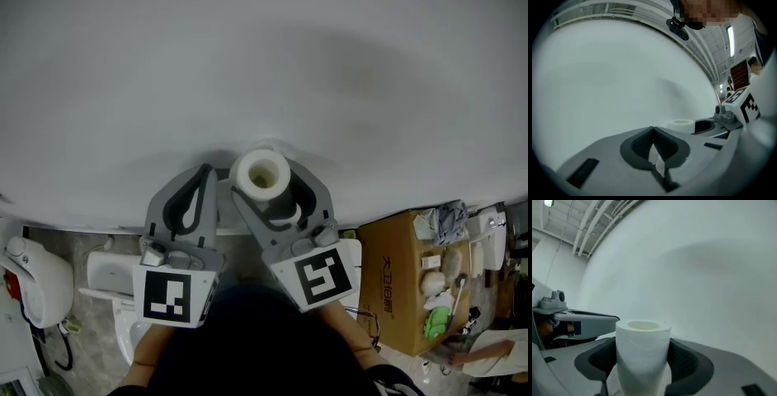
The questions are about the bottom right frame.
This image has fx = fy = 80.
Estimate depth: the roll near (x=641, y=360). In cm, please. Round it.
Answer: 7
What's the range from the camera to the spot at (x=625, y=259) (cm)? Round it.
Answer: 29
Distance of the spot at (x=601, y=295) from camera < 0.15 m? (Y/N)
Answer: N.
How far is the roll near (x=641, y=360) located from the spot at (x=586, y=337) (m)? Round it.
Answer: 0.09
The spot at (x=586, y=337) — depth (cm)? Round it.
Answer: 8
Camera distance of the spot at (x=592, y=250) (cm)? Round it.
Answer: 130
